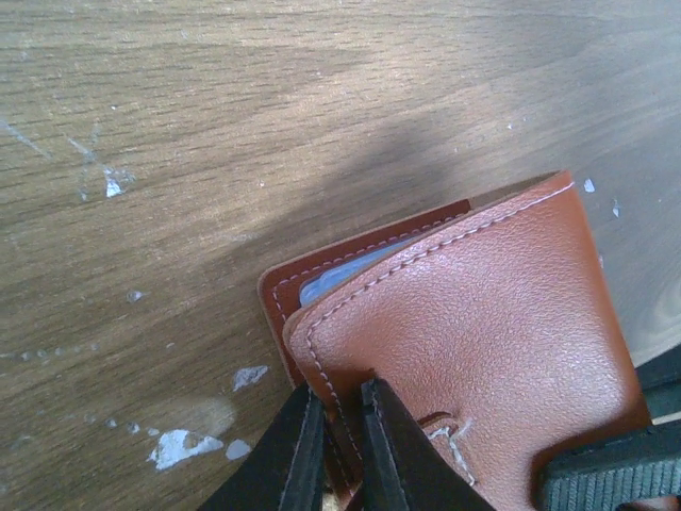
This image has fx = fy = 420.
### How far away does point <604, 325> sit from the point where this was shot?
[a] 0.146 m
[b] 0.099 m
b

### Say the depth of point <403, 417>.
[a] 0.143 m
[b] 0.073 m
b

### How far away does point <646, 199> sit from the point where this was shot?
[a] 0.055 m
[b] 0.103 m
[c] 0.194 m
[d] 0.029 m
c

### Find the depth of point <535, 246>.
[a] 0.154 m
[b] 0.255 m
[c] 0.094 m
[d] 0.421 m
c

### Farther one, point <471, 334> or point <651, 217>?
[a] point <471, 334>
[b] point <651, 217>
b

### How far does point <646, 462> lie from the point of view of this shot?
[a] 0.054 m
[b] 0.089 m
b

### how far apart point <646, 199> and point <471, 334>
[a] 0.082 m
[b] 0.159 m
b

